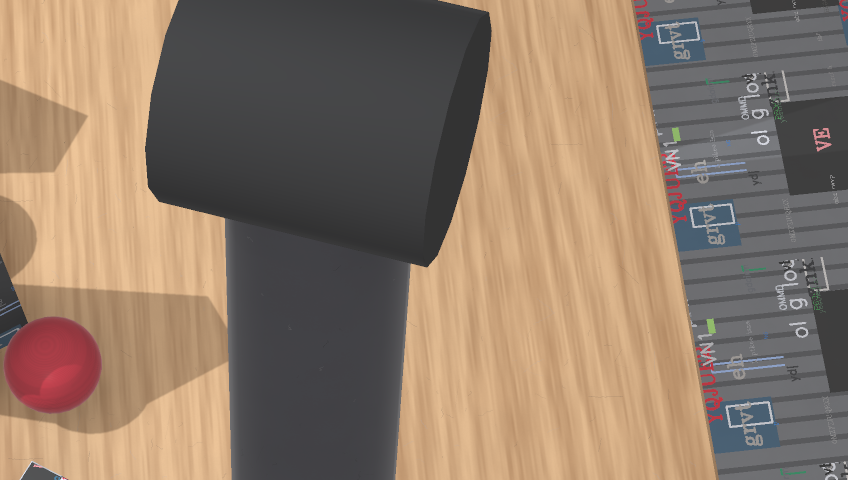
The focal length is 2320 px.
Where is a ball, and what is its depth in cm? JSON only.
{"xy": [52, 365], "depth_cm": 132.5}
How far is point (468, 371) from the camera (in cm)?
137.9
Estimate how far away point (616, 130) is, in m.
1.451
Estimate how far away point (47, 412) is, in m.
1.346
